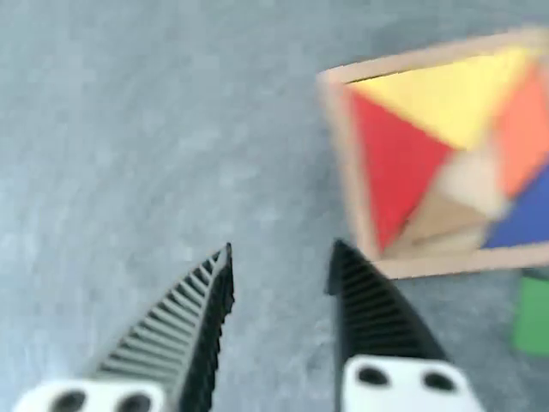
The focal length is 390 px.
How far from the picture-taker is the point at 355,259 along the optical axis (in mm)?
117

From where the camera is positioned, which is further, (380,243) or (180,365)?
(380,243)

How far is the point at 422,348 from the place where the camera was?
8.2cm

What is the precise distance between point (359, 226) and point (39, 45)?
0.620ft

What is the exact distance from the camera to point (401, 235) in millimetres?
186

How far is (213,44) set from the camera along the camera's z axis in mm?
194

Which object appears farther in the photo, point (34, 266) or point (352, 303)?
point (34, 266)

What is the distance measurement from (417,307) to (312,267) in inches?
2.12

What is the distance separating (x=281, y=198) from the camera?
0.192 m

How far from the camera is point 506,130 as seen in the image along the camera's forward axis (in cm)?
18.1

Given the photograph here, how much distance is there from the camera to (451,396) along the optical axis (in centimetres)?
7.0

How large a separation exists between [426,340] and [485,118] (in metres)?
0.137

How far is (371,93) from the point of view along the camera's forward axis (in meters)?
0.186

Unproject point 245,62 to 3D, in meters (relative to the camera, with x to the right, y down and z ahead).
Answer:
(-0.010, -0.070, 0.193)

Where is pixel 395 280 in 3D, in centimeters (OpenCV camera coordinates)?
(6.3, 3.7, 19.0)

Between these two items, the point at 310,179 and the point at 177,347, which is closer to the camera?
the point at 177,347

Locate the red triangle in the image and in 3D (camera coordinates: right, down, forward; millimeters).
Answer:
(399,167), at (63, -17, 186)

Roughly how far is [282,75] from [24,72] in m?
0.136
